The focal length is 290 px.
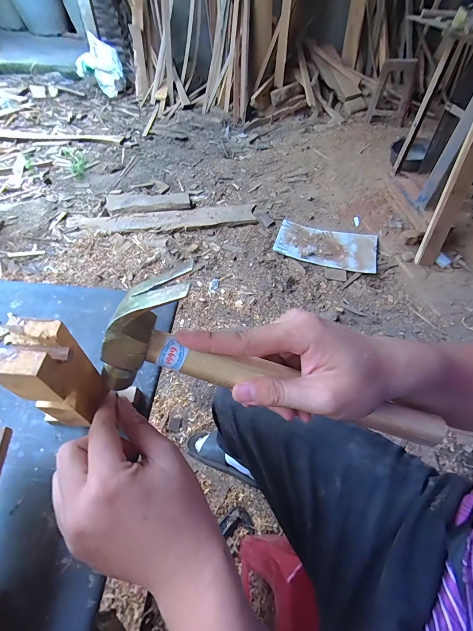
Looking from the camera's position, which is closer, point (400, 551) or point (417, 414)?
point (417, 414)

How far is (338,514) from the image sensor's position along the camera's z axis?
387 mm

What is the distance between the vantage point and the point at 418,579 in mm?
296

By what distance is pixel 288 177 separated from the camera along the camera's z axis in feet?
6.837

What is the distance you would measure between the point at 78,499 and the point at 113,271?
53.80 inches

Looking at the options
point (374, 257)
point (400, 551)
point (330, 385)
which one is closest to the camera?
point (330, 385)

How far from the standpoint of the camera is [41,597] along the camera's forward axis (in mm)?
198

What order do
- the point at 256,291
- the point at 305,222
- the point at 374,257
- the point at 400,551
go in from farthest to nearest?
the point at 305,222 → the point at 374,257 → the point at 256,291 → the point at 400,551

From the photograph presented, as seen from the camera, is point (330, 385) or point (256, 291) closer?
point (330, 385)

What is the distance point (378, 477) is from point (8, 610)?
0.409 metres

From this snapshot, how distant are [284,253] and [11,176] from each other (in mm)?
1904

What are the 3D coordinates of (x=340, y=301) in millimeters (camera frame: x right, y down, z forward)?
(486, -65, 1364)

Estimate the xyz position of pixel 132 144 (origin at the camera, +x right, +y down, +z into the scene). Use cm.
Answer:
(-82.5, -135.6, 231.3)

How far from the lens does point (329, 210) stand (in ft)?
5.929

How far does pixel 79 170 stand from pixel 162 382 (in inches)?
69.72

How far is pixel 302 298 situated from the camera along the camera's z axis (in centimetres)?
137.2

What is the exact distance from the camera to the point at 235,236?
5.338 ft

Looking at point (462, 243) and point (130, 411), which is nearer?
point (130, 411)

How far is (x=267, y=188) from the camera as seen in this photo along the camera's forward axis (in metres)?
1.963

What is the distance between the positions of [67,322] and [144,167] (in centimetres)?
210.8

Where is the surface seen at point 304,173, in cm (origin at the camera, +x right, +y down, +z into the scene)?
(48.7, -102.0, 208.6)

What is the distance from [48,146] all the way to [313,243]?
7.075 feet

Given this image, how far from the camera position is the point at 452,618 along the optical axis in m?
0.271
